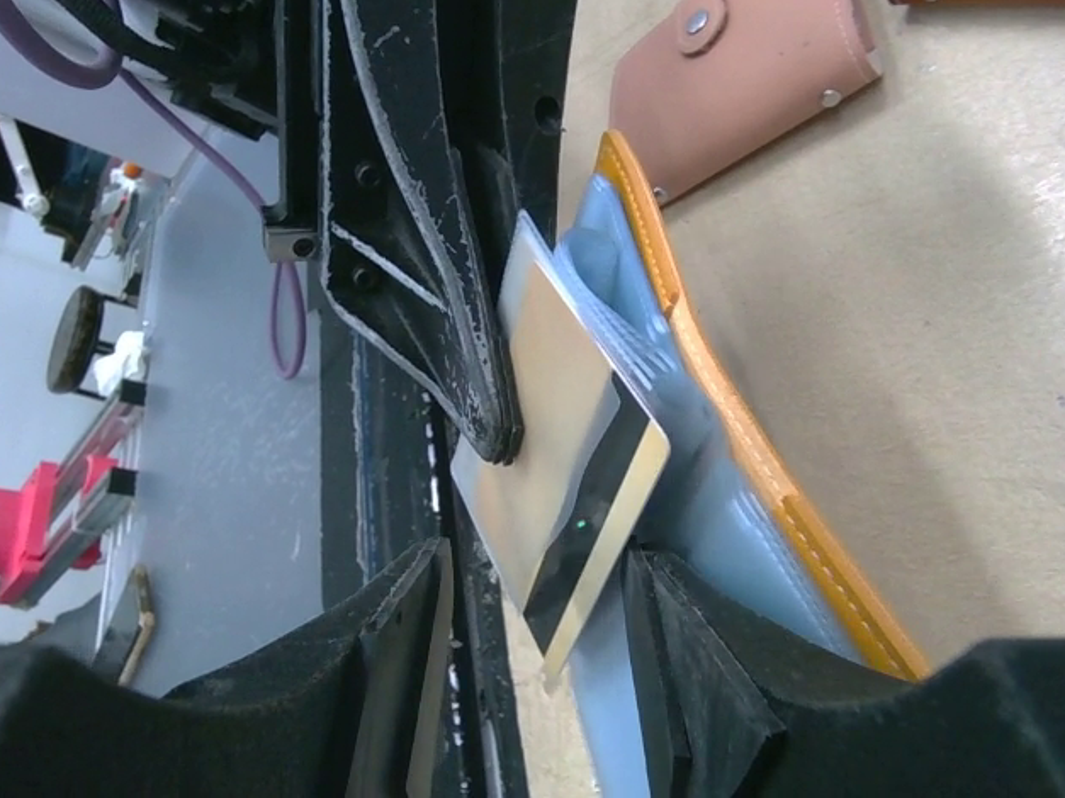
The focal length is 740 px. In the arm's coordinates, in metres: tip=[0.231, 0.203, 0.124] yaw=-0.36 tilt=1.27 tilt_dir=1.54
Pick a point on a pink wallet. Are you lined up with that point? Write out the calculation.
Pink wallet: pixel (758, 58)
Spot straight below the gripper: (576, 585)
Error right in the image: about 0.023 m
Error up in the image: about 0.185 m
Image right, in the arm's axes = (cos(yaw), sin(yaw)) = (cos(-0.36), sin(-0.36)) = (0.936, -0.352)
Image up, in the arm's axes = (-sin(yaw), cos(yaw)) = (0.352, 0.936)
Move = error right * image right + error up * image up = 0.023 * (0.936, -0.352) + 0.185 * (0.352, 0.936) = (0.087, 0.165) m
Target = tip + move = (0.231, 0.203) + (0.087, 0.165) = (0.318, 0.368) m
Length of the move = sqrt(0.087^2 + 0.165^2) = 0.187 m
Lined up (within 0.02 m)? 0.187 >= 0.02, so no
